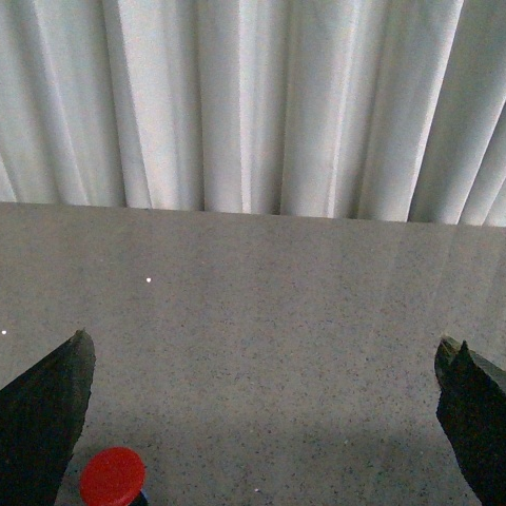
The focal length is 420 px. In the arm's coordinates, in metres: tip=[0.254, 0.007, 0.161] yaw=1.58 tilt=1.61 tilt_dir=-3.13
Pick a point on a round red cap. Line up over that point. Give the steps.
Round red cap: pixel (113, 478)
Spot straight below the gripper: below the picture
Error right in the picture ≈ -0.070 m
Error up in the picture ≈ 0.079 m
Picture right, in the arm's axes = (cos(yaw), sin(yaw)) = (cos(1.58), sin(1.58)) = (-0.009, 1.000)
Picture up, in the arm's axes = (-sin(yaw), cos(yaw)) = (-1.000, -0.009)
Move = error right × picture right + error up × picture up = -0.070 × (-0.009, 1.000) + 0.079 × (-1.000, -0.009) = (-0.078, -0.071) m
New position = tip + move = (0.254, 0.007) + (-0.078, -0.071) = (0.176, -0.064) m
Distance to move = √((-0.078)² + (-0.071)²) = 0.105 m
Lined up already (within 0.02 m)? 0.105 ≥ 0.02, so no
